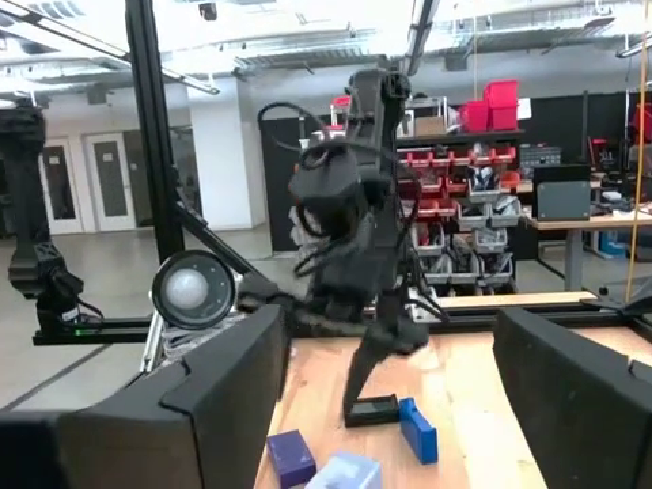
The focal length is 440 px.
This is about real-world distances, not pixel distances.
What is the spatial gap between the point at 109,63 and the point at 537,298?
539.0cm

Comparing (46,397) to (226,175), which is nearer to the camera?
(46,397)

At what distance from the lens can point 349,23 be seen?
14.635 feet

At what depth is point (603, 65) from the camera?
14.642 feet

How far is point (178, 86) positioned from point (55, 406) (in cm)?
412.7

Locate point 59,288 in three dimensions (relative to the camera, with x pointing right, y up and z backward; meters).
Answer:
(-0.469, -0.078, -0.784)

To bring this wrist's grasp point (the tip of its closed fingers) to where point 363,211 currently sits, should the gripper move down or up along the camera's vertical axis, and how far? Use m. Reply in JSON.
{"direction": "up", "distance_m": 0.050}

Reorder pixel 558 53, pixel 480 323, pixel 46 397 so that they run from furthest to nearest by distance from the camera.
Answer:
pixel 558 53, pixel 46 397, pixel 480 323

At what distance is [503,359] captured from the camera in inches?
3.84

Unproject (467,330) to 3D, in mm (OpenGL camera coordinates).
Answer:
(230, -139, -695)

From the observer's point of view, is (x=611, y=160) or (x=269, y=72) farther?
(x=269, y=72)

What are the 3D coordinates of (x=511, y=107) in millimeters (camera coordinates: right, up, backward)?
(918, 674, -2117)

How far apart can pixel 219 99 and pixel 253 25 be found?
107.6 centimetres

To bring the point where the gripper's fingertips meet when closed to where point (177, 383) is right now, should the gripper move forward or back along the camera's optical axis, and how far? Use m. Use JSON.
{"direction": "back", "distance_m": 0.042}

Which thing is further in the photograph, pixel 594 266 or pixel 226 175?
pixel 226 175

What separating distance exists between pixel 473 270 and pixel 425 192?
48.4 centimetres

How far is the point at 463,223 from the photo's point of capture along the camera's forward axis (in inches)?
87.42

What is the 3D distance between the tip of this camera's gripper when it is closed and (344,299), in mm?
294

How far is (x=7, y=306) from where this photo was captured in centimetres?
413.8

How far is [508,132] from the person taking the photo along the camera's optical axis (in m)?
2.123

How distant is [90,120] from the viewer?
5.114 meters

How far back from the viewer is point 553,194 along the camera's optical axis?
2081 millimetres

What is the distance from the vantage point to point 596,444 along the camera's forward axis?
6.6 cm

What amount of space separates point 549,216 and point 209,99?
4.371 metres

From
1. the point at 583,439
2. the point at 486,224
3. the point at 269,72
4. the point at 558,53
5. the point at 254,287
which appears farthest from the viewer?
the point at 269,72

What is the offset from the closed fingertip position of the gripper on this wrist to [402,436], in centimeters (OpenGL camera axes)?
(6.5, -18.1, -34.2)

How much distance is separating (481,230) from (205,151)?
4.063m
